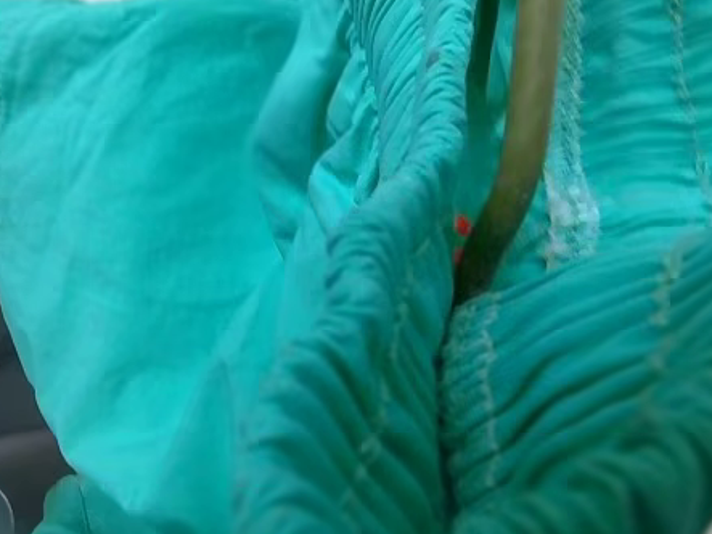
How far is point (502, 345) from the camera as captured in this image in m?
0.077

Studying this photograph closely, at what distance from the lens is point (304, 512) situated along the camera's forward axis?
0.201 ft

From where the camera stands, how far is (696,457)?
0.065m

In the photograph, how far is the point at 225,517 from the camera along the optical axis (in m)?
0.124

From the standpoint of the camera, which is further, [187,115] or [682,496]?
[187,115]

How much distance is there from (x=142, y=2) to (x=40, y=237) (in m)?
0.065

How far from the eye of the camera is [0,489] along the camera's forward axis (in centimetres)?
32.6

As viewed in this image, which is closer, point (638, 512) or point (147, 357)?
point (638, 512)

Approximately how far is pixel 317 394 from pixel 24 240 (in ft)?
0.431

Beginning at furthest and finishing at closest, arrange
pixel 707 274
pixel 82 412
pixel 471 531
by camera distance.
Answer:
pixel 82 412, pixel 707 274, pixel 471 531

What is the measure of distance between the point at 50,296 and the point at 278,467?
0.393ft

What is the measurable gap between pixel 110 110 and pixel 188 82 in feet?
0.069

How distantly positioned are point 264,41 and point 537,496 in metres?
0.133

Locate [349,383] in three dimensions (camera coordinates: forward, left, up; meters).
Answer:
(0.070, 0.001, -0.013)

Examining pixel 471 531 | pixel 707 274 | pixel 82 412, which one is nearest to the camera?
pixel 471 531

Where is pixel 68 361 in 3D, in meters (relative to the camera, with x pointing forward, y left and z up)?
(0.153, 0.070, -0.023)

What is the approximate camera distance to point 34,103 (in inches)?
6.60

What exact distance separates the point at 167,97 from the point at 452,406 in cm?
11.5

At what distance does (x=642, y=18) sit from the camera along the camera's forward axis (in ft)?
0.341

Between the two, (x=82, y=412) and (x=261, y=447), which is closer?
(x=261, y=447)

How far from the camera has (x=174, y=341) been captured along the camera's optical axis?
14.7 cm

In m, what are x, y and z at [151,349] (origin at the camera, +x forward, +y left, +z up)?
(0.146, 0.048, -0.019)

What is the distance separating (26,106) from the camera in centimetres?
16.8
